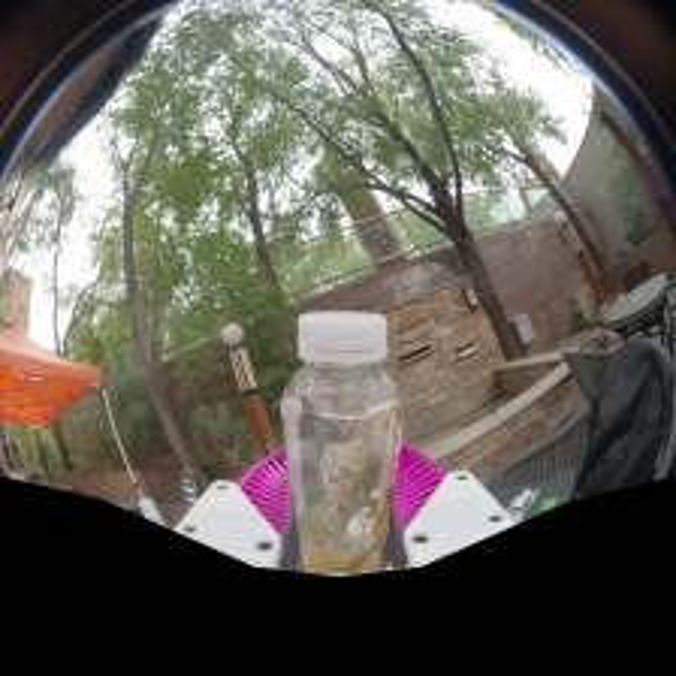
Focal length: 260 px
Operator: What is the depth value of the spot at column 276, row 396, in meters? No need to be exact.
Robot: 2.7 m
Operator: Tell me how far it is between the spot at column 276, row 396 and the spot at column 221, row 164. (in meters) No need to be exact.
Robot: 2.9 m
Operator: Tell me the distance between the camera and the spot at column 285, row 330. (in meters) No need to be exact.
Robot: 2.8 m
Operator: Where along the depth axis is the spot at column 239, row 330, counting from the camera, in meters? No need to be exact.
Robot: 2.6 m
